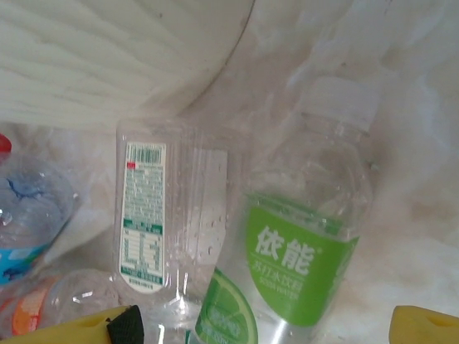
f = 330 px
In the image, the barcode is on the left.
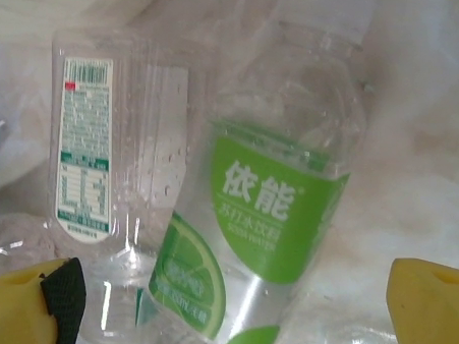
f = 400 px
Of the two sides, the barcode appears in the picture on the left.
